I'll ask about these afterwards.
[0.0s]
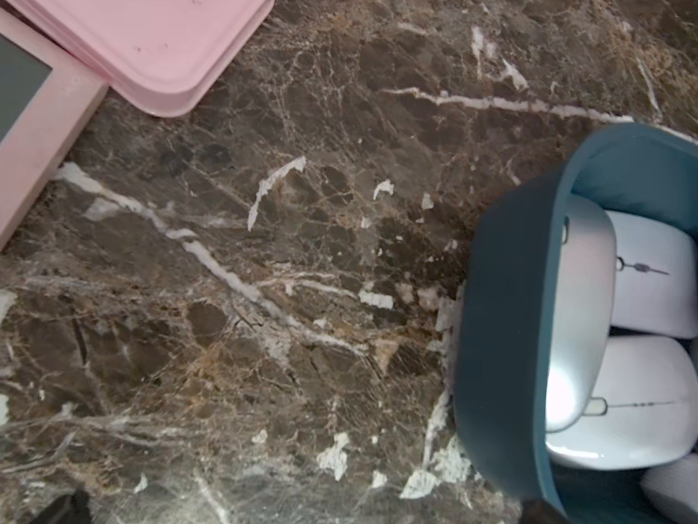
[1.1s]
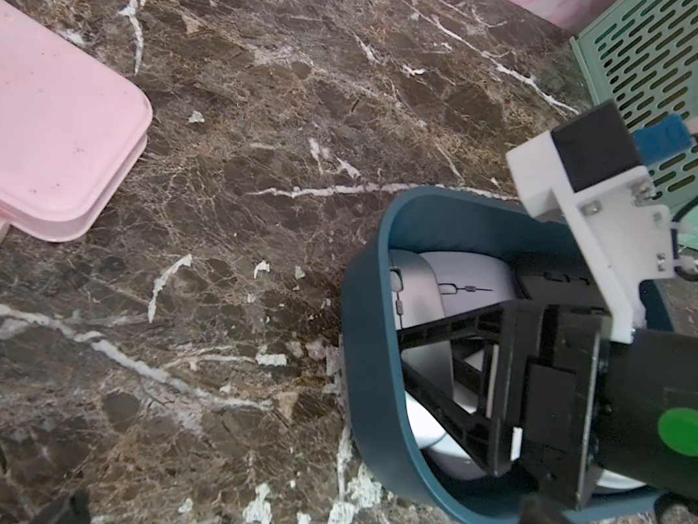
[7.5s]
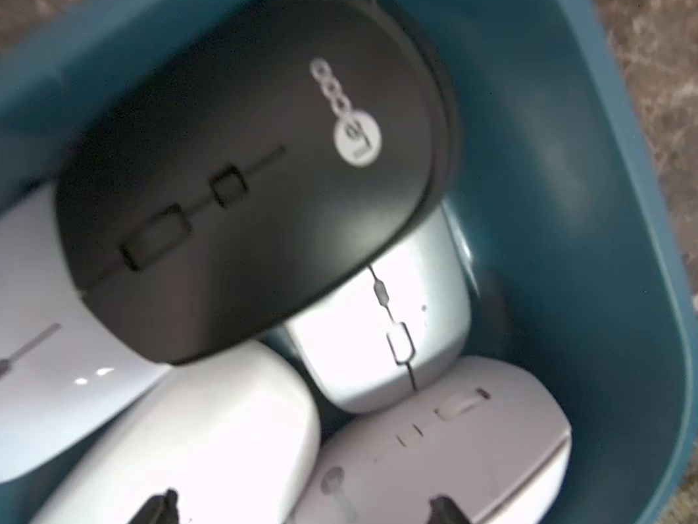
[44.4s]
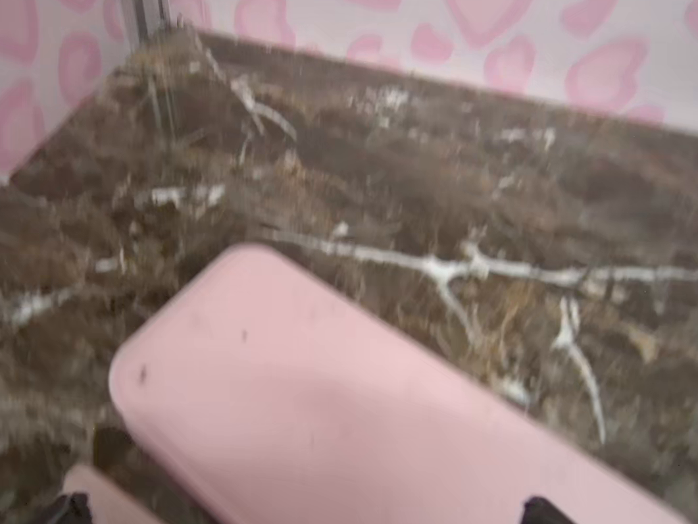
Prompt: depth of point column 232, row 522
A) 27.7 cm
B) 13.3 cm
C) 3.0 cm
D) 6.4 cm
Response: B

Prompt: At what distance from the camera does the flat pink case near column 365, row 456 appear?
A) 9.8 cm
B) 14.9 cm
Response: B

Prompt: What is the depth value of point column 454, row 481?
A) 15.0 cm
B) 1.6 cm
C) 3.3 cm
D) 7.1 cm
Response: A

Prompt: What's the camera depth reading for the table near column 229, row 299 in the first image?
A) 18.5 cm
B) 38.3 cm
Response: A

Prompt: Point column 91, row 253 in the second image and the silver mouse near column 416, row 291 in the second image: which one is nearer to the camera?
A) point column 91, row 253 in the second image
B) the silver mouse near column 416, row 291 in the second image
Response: A

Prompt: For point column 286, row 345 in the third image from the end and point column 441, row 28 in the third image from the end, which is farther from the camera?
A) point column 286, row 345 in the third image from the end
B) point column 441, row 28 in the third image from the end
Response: B

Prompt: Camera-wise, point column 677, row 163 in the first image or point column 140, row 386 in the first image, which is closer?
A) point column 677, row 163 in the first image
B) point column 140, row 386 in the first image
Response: B

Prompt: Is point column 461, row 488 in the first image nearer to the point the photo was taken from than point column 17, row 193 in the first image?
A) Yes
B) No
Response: B

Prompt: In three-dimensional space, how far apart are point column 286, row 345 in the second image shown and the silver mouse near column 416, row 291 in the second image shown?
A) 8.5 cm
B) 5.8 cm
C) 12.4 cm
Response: A

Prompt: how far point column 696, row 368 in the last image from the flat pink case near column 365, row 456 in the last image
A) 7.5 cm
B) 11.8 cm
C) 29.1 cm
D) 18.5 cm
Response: D

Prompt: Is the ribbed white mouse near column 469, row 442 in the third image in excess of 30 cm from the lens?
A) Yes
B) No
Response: B

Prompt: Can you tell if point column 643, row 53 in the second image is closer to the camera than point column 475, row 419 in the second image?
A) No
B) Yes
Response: A

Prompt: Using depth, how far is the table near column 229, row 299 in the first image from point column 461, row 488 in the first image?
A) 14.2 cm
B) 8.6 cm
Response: A

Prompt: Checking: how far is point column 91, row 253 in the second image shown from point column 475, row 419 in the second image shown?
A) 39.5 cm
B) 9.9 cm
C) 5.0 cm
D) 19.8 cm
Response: D

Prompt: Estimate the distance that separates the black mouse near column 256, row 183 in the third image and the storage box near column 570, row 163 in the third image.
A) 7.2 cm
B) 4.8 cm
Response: A

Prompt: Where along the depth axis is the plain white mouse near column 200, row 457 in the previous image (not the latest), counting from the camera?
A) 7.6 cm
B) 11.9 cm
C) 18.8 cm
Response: B

